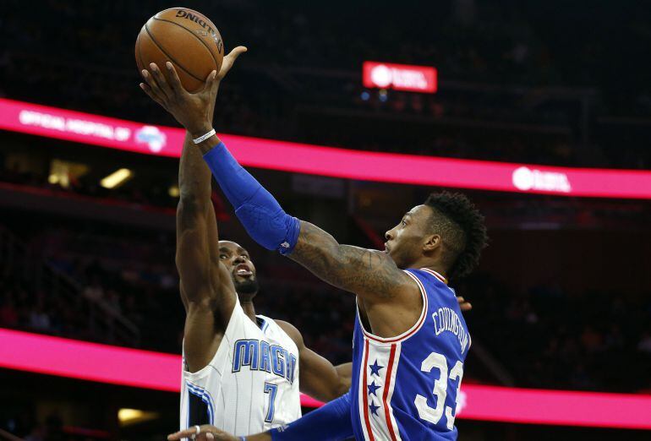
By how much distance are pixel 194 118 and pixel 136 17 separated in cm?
1966

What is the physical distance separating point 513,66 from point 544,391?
39.1 feet

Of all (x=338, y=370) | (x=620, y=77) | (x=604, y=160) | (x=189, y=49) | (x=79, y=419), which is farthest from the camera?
(x=620, y=77)

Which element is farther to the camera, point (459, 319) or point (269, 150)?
point (269, 150)

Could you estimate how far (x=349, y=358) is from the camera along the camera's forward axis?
1424cm

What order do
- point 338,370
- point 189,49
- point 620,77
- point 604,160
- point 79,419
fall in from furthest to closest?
1. point 620,77
2. point 604,160
3. point 79,419
4. point 338,370
5. point 189,49

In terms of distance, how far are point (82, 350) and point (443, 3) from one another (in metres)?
18.7

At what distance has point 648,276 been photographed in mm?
20406

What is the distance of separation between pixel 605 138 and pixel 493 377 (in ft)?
28.5

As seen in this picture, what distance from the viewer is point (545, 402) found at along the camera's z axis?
14.5m

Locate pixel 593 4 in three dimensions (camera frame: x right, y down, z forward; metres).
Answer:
(8.32, -6.72, 28.05)

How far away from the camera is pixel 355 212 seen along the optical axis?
2275cm

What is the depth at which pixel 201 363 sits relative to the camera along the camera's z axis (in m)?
4.12

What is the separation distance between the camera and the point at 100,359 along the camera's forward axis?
42.3 ft

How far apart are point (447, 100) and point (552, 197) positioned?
148 inches

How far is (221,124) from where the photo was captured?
59.4 ft

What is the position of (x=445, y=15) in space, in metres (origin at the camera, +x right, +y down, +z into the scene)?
(3.66, -6.22, 27.36)

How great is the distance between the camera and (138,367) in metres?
13.0

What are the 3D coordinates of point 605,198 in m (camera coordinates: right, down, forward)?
(6.80, -0.52, 21.89)

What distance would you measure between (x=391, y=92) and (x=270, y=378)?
18.4 metres

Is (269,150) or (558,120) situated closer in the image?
(269,150)

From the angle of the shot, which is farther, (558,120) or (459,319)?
(558,120)

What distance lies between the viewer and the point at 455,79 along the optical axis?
23.0 m
